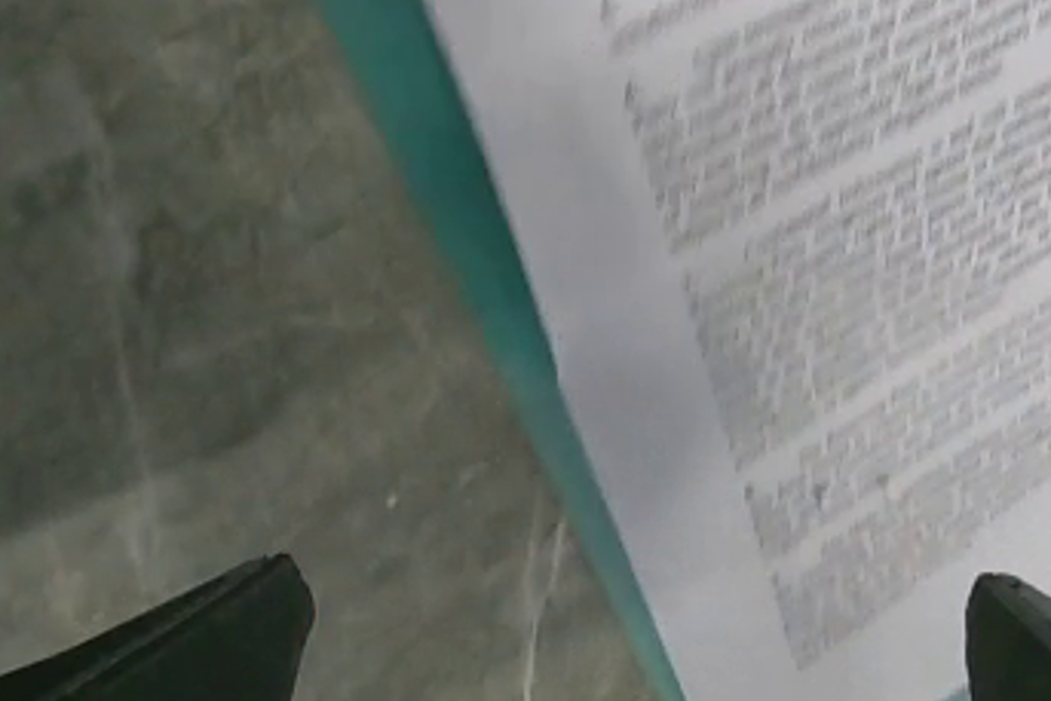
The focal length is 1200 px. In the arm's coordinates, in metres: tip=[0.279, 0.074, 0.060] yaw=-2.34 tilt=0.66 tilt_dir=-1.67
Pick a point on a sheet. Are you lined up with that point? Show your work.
Sheet: pixel (942, 81)
Where the gripper would land if lowered straight down: (462, 428)
Gap right in the image ≈ 0.092 m
Gap up in the image ≈ 0.046 m
Image right, in the arm's axes = (cos(yaw), sin(yaw)) = (cos(-2.34), sin(-2.34)) = (-0.696, -0.718)
Image up, in the arm's axes = (-sin(yaw), cos(yaw)) = (0.718, -0.696)
Move = gap right · image right + gap up · image up = 0.092 · (-0.696, -0.718) + 0.046 · (0.718, -0.696) = (-0.031, -0.098) m
Goal = tip + move = (0.279, 0.074) + (-0.031, -0.098) = (0.248, -0.024) m
Distance to move = √((-0.031)² + (-0.098)²) = 0.103 m
Lined up (within 0.02 m)? 0.103 ≥ 0.02, so no
